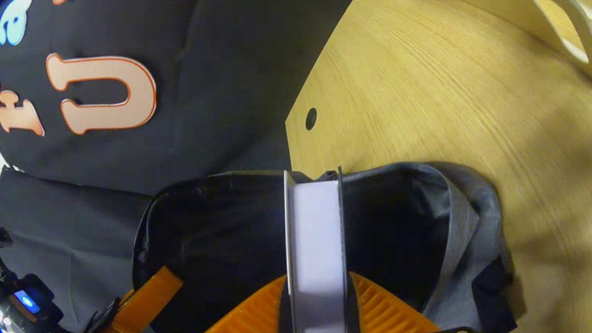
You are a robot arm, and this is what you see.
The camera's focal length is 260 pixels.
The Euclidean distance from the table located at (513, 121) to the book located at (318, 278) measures 215 mm.
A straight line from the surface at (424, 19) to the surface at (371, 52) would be 127 mm long.
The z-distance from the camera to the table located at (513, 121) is 160 mm.
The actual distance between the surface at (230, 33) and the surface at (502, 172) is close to 548 mm.
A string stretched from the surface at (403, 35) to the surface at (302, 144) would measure 379 mm.
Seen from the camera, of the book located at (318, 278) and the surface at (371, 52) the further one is the surface at (371, 52).
